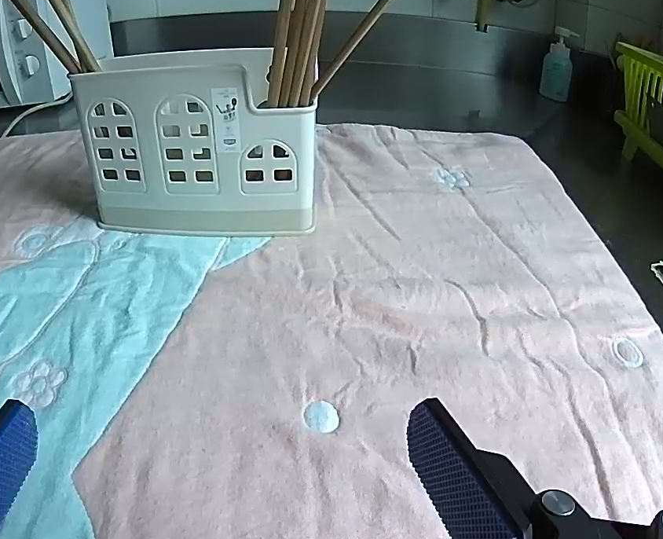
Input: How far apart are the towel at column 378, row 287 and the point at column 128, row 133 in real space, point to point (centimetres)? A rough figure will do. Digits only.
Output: 22
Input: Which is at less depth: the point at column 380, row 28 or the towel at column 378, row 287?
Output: towel at column 378, row 287
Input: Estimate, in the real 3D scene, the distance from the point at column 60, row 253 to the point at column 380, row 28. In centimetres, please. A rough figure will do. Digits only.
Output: 94
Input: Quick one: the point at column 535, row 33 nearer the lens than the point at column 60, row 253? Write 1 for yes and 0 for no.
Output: 0
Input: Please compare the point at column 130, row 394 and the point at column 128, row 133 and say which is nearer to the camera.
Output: point at column 130, row 394
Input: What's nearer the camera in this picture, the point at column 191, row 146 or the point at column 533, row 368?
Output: point at column 533, row 368
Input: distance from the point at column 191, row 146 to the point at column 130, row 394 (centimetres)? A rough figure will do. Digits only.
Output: 19
